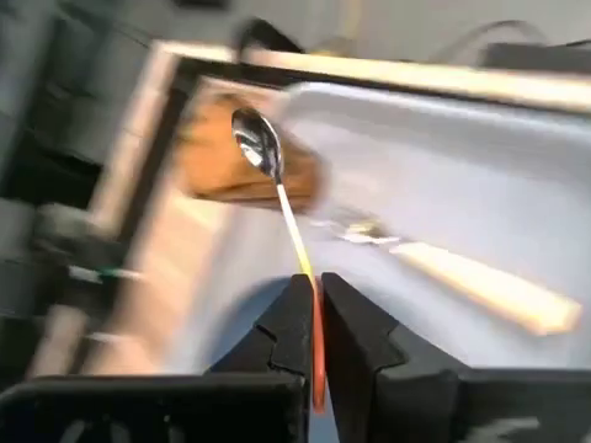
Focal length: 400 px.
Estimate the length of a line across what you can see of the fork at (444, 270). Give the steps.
True span ~ 19.7 cm
Edge pixels: (326, 221), (574, 325)
Span in the image = sqrt((574 - 326)**2 + (325 - 221)**2) = 269 px
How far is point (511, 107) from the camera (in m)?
0.272
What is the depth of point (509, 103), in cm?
27.5
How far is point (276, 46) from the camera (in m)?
0.486
